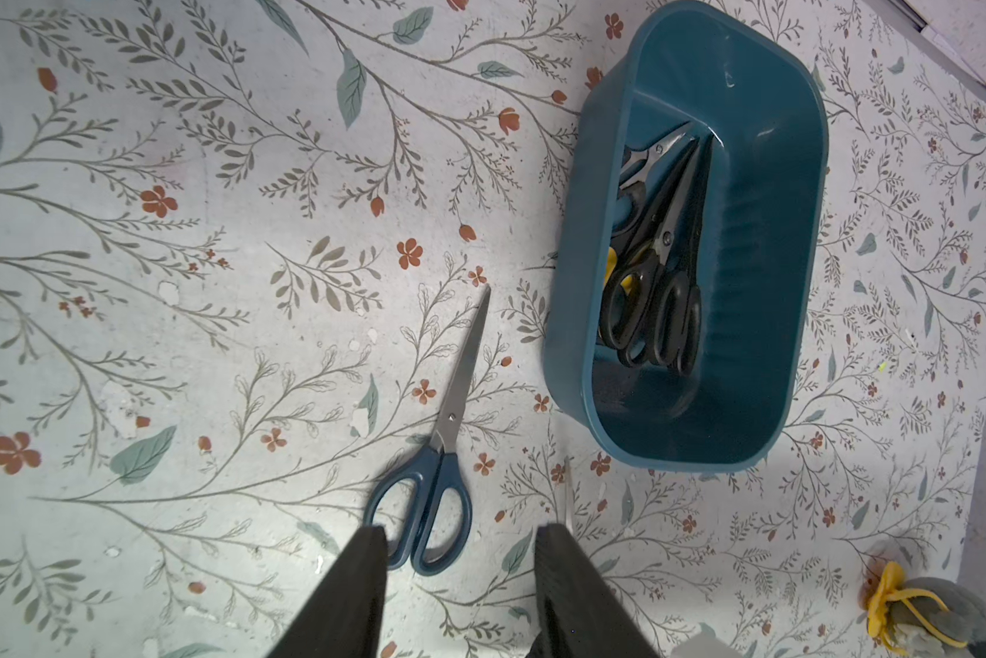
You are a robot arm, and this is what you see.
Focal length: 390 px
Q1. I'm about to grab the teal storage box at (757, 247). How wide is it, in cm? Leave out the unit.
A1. 16.5

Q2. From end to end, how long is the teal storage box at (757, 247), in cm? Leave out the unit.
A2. 23.9

